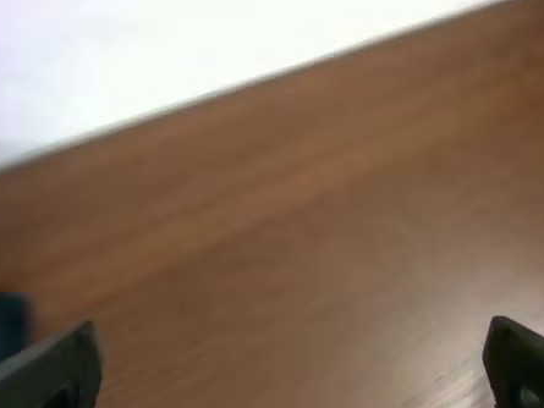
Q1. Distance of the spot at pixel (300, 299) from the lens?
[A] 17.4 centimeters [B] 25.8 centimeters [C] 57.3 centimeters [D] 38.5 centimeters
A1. [D] 38.5 centimeters

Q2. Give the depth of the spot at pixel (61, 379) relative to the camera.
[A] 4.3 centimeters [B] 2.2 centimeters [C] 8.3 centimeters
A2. [C] 8.3 centimeters

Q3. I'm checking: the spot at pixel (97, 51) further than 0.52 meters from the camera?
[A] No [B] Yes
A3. [A] No

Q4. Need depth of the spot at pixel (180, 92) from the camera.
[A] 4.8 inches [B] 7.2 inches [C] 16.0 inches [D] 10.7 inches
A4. [C] 16.0 inches

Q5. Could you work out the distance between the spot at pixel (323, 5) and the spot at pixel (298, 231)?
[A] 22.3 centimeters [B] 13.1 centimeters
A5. [A] 22.3 centimeters

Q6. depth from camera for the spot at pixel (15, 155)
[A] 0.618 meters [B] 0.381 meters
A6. [B] 0.381 meters

